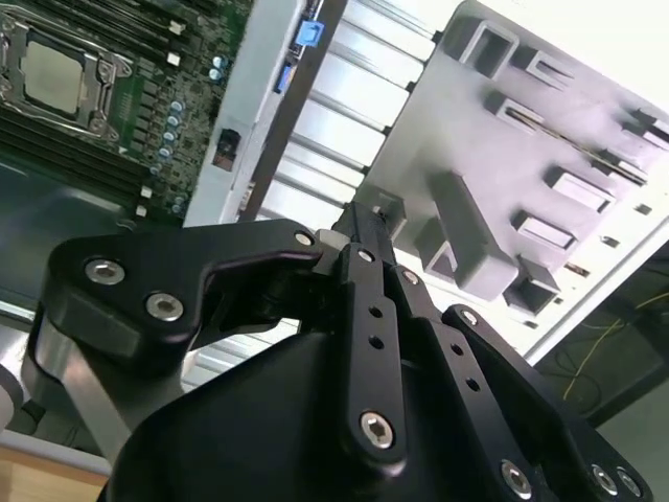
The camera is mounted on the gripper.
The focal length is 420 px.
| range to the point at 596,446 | 8.8 centimetres. |
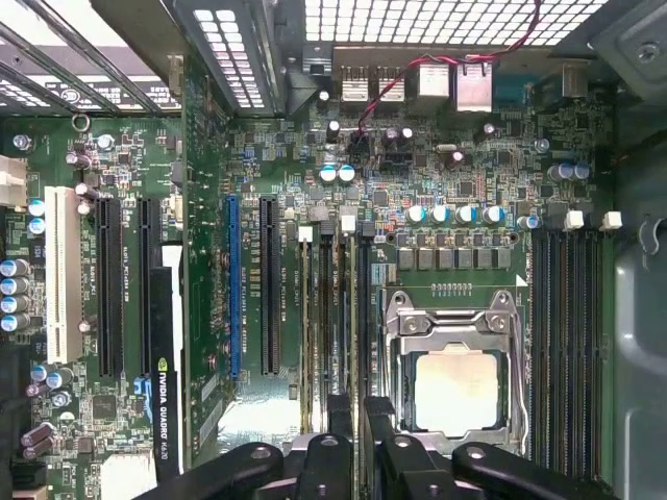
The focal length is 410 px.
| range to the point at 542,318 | 21.9 centimetres. |
